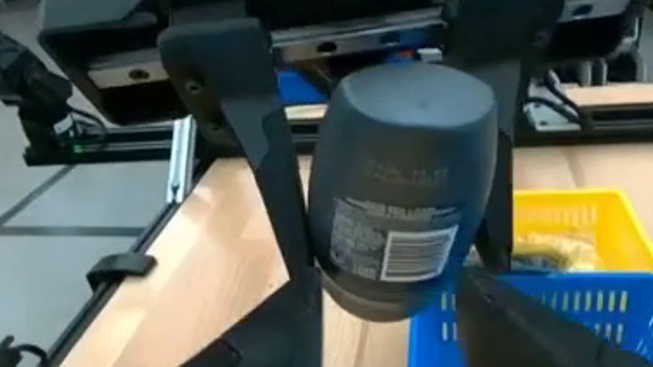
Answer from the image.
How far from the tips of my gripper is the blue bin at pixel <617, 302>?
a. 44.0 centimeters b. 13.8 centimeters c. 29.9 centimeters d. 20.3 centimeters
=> c. 29.9 centimeters
